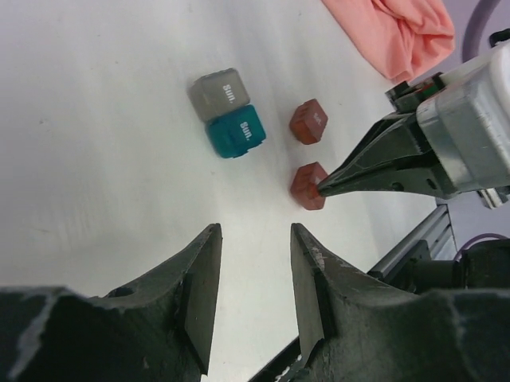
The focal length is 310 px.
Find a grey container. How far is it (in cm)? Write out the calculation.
Pixel: (218, 93)
Opposite edges: (209, 75), (226, 113)
Span in the image = sqrt((226 - 209)**2 + (113 - 75)**2) = 42 px
True span ~ 2.7 cm
Depth = focal length * true span / span in the image = 310 * 2.7 / 42 = 19.9 cm
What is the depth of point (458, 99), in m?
0.131
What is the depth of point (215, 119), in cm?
21.3
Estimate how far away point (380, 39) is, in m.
0.471
